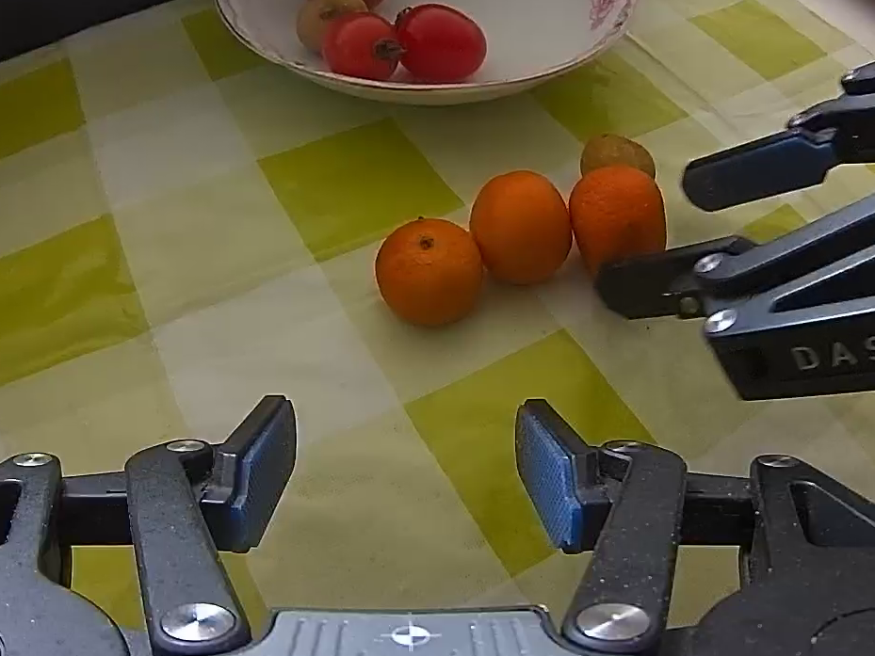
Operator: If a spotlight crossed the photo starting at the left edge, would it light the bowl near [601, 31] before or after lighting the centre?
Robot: After.
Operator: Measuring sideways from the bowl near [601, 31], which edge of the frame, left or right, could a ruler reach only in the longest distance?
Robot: Left.
